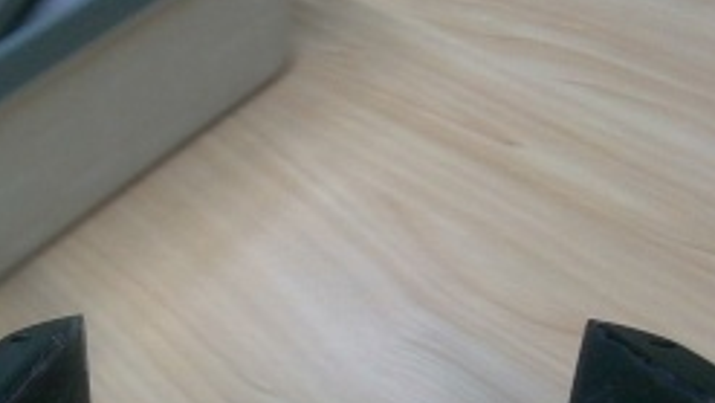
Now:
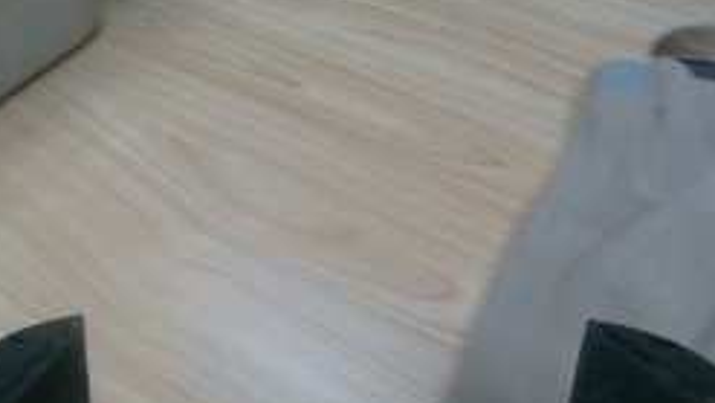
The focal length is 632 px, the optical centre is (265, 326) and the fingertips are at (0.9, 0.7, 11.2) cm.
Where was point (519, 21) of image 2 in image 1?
out of view
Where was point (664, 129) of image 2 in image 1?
out of view
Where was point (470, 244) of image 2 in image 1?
out of view
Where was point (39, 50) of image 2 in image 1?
[237, 86]
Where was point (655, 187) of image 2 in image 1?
out of view
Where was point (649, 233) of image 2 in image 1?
out of view
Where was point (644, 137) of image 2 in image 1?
out of view
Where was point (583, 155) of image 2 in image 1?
out of view
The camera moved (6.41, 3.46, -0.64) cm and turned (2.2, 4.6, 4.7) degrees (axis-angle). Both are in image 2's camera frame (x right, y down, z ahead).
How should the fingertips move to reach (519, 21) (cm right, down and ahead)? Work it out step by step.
Same point in image 1: out of view, so can't triangulate
Depth: about 29.2 cm
Right of the camera: about 11.9 cm
Down from the camera: about -14.2 cm
From the fingertips = (right, down, depth) - fingertips = (11.9, -14.2, 29.2) - (0.9, 0.7, 11.2) = (11.0, -14.9, 18.0) cm
Would the fingertips close on that exact spot? no
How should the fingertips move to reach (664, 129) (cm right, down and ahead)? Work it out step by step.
Same point in image 1: out of view, so can't triangulate
Depth: about 21.8 cm
Right of the camera: about 13.9 cm
Down from the camera: about -6.9 cm
From the fingertips = (right, down, depth) - fingertips = (13.9, -6.9, 21.8) - (0.9, 0.7, 11.2) = (13.0, -7.6, 10.6) cm
Would the fingertips close on that exact spot? no
